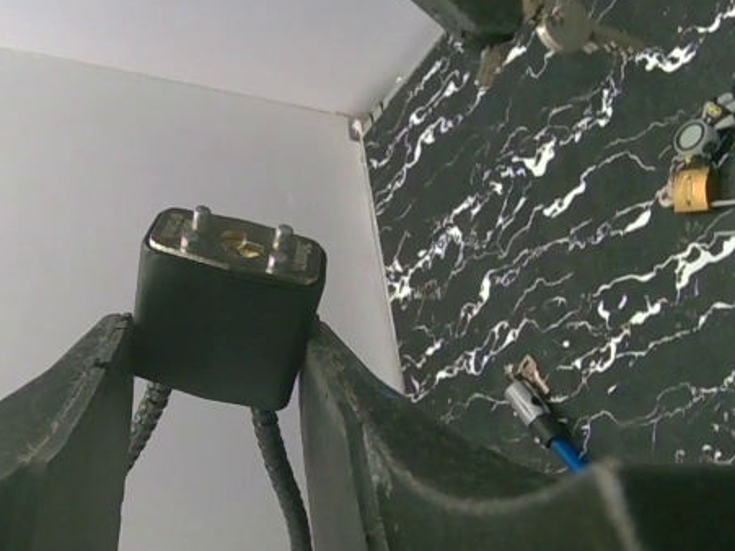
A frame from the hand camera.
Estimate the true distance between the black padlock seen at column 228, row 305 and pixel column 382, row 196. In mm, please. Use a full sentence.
The segment joining the black padlock seen at column 228, row 305 and pixel column 382, row 196 has a length of 846 millimetres.

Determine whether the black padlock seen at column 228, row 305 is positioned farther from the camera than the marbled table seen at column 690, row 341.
no

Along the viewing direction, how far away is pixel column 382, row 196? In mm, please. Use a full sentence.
In this image, the depth of pixel column 382, row 196 is roughly 962 millimetres.

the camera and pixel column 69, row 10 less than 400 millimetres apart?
no

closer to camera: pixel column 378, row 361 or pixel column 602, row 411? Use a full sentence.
Looking at pixel column 378, row 361 and pixel column 602, row 411, the camera sits closer to pixel column 602, row 411.

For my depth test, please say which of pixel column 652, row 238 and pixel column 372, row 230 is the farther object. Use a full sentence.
Ranking pixel column 652, row 238 and pixel column 372, row 230 by depth, the farther comes out as pixel column 372, row 230.

